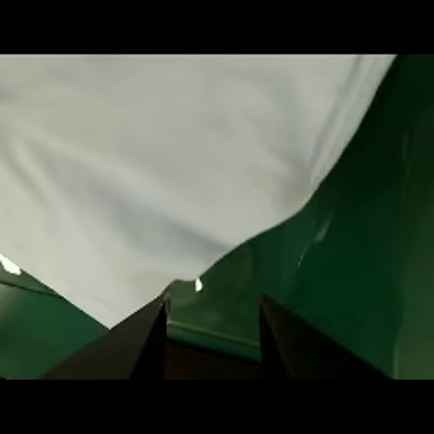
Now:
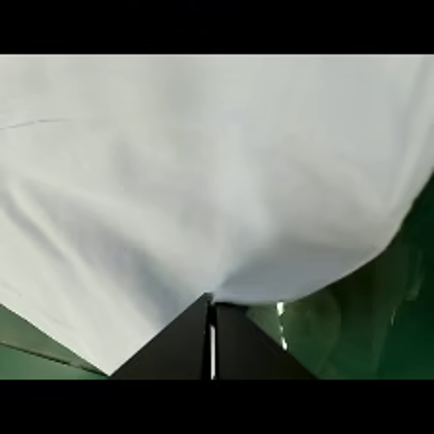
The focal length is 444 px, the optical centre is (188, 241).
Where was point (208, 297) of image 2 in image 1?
on the gripper
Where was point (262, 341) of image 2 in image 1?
on the gripper
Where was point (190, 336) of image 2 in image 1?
on the gripper
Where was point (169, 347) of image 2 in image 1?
on the gripper
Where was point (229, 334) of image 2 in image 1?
on the gripper
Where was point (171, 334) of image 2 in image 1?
on the gripper
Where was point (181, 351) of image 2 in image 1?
on the gripper
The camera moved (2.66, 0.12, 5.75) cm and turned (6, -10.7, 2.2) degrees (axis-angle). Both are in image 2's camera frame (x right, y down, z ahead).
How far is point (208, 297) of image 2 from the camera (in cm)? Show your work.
In image 1: it moves with the camera, so can't triangulate
Estimated depth ≈ 16.3 cm
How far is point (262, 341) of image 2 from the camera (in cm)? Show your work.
In image 1: it moves with the camera, so can't triangulate
Estimated depth ≈ 12.1 cm
